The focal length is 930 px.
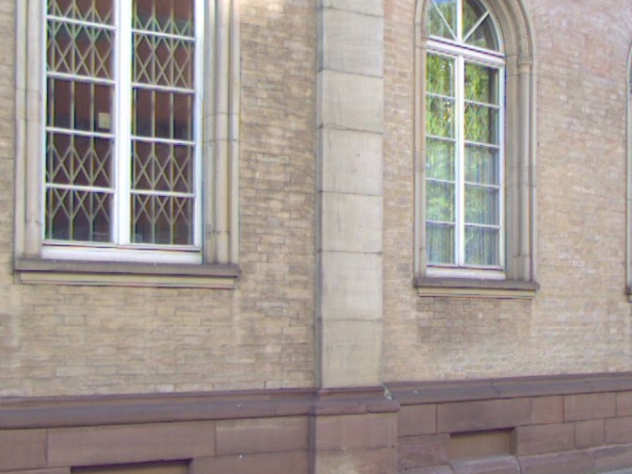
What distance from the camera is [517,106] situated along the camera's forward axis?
29.1 ft

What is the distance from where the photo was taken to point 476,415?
8.13 m

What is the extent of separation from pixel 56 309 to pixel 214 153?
1557 millimetres

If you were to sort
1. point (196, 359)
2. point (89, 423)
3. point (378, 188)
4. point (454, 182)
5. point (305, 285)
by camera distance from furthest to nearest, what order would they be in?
1. point (454, 182)
2. point (378, 188)
3. point (305, 285)
4. point (196, 359)
5. point (89, 423)

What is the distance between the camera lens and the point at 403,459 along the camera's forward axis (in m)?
7.61

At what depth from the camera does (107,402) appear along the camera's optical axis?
6.13 metres

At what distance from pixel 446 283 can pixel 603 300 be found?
2.30m

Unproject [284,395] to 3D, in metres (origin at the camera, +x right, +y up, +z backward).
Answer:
(-0.23, -1.12, -6.78)

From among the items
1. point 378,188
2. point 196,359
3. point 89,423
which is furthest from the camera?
point 378,188

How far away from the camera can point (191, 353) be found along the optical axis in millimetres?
6460

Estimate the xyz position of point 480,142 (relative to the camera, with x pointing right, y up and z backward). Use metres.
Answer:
(1.59, 0.86, -9.01)

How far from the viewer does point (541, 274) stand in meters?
8.87

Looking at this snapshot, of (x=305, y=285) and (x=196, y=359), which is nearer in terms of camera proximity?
(x=196, y=359)

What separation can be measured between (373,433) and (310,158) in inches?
80.6

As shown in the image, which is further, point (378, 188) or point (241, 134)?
point (378, 188)

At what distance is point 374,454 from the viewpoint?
273 inches

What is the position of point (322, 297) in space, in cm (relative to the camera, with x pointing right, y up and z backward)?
(5, -43, -688)

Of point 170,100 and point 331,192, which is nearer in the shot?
point 331,192

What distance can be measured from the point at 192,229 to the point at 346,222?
1162 mm

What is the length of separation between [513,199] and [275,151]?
290 cm

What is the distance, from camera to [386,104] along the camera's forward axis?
775cm

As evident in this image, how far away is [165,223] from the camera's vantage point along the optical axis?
8.37 meters

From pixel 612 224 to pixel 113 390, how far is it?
18.7 ft
